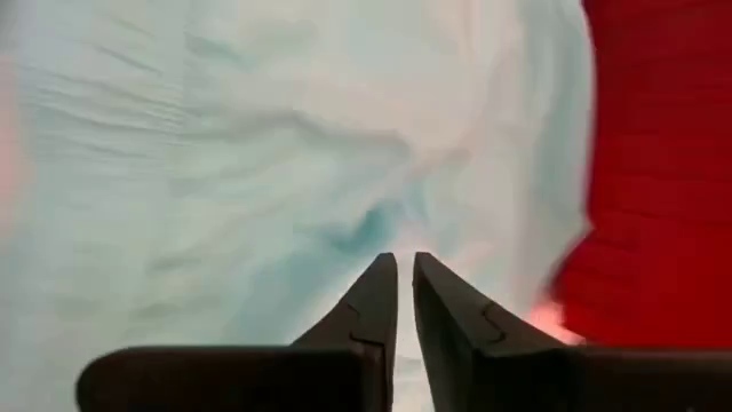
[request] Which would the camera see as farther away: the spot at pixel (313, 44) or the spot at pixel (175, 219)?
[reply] the spot at pixel (313, 44)
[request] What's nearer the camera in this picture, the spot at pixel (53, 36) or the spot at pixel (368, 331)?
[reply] the spot at pixel (368, 331)
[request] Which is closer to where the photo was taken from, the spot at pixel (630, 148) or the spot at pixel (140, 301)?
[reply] the spot at pixel (140, 301)
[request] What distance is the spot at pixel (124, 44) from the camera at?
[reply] 13.8 cm
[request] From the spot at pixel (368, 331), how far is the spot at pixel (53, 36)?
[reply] 14.7 cm
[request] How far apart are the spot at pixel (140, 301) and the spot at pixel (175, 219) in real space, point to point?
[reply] 3.7 cm
